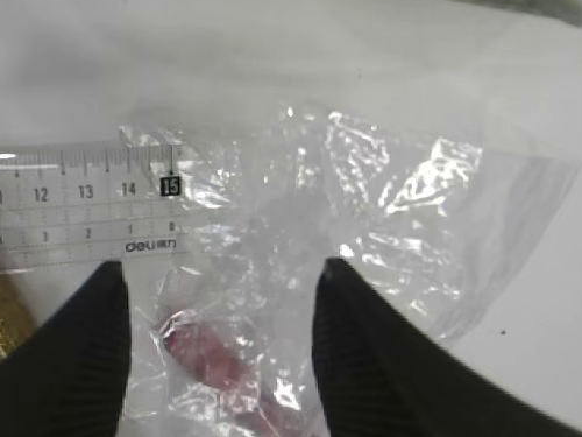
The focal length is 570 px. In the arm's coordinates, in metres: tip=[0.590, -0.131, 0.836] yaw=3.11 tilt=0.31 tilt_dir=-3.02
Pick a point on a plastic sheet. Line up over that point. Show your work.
Plastic sheet: pixel (363, 212)
Where the gripper would land: (190, 225)
Offset right in the picture ≈ 0.065 m
Offset up in the picture ≈ -0.017 m (as if seen from straight overhead; perspective puts the point's pixel above the landing spot)
Picture right, in the arm's axes = (cos(yaw), sin(yaw)) = (cos(3.11), sin(3.11)) = (-1.000, 0.032)
Picture up, in the arm's axes = (-sin(yaw), cos(yaw)) = (-0.032, -1.000)
Move = offset right * picture right + offset up * picture up = 0.065 * (-1.000, 0.032) + (-0.017) * (-0.032, -1.000) = (-0.064, 0.019) m
New position = tip + move = (0.590, -0.131) + (-0.064, 0.019) = (0.526, -0.112) m
Length of the move = sqrt((-0.064)^2 + 0.019^2) = 0.067 m
Lined up before the move (within 0.02 m)? 0.067 >= 0.02, so no
